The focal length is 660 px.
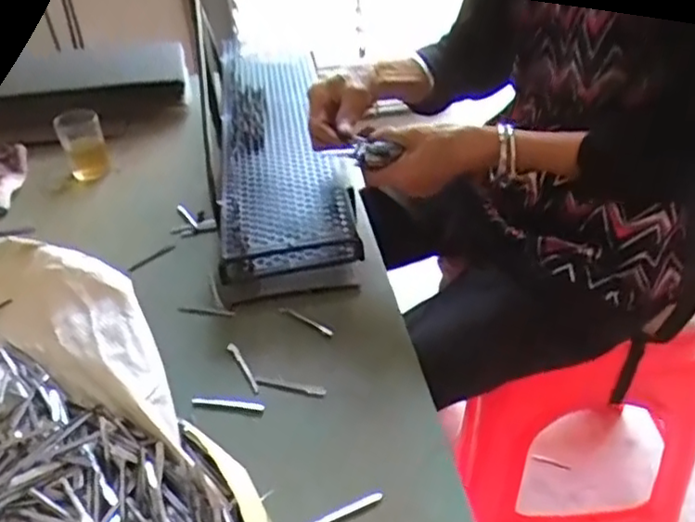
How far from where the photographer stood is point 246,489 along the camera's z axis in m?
0.508

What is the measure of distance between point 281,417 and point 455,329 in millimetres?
373

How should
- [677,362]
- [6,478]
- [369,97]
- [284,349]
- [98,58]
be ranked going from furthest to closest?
[98,58]
[677,362]
[369,97]
[284,349]
[6,478]

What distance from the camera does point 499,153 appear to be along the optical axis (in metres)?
0.682

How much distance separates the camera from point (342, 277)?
0.710 meters

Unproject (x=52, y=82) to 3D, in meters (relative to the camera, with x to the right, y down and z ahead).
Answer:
(-0.734, -0.444, 1.634)

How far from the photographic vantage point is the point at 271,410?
1.954 feet

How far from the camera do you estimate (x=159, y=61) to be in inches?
57.22

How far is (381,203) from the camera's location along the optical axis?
0.885m

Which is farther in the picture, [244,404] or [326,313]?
[326,313]

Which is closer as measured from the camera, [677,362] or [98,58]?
[677,362]

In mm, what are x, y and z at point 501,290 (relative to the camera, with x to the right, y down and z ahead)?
(184, 35, 787)

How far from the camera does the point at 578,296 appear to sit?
74.5cm

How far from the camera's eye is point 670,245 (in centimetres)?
70.3

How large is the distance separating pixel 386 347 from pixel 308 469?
0.152m

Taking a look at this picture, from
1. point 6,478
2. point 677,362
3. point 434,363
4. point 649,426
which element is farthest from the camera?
point 649,426

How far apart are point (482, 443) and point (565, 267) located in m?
0.302

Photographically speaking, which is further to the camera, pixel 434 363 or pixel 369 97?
pixel 434 363

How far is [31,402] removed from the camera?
1.952ft

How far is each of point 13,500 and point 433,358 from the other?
1.939 ft

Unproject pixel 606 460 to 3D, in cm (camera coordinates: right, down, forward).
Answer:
(51.8, 39.8, 131.5)

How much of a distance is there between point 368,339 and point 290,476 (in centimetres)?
17.1

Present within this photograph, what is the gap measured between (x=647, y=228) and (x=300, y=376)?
40.5 cm
